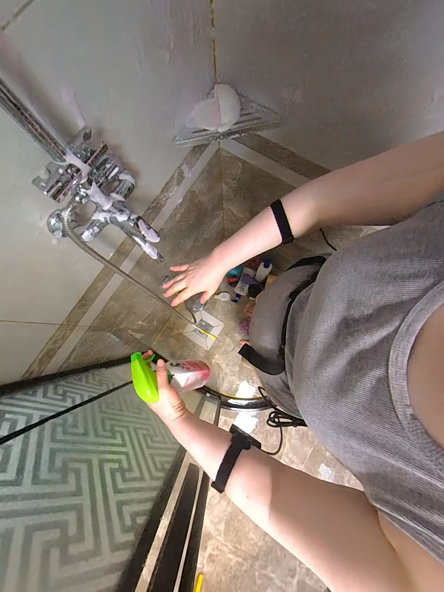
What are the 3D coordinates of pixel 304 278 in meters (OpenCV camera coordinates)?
(0.172, -0.037, 0.450)

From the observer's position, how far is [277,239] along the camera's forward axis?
427mm

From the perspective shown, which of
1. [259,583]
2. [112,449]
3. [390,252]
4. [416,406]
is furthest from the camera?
[259,583]

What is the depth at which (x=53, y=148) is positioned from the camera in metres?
0.30

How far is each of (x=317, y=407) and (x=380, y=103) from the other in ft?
2.09

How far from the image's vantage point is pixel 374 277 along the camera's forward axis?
0.23m

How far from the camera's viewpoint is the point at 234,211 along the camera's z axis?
3.956ft

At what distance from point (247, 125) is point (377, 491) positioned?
753 millimetres

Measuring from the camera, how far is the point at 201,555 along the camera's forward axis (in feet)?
4.22

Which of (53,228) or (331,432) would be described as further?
(53,228)

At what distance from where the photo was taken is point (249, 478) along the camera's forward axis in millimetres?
343

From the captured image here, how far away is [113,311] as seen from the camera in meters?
0.81

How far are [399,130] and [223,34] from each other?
1.552 feet

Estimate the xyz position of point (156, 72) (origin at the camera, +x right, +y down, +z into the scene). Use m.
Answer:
(-0.136, -0.463, 0.447)

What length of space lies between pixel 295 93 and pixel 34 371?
0.98 meters

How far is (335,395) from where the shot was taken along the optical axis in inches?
9.17

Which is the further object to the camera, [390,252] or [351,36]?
[351,36]

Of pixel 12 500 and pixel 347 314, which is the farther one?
pixel 12 500

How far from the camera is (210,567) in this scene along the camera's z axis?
128.7 centimetres

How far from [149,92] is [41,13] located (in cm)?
22.2

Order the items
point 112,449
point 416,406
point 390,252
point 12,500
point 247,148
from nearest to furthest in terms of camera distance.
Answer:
point 416,406 → point 390,252 → point 12,500 → point 112,449 → point 247,148

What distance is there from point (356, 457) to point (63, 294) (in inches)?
26.21

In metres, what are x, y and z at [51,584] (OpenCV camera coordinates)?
(-0.231, 0.391, 0.293)
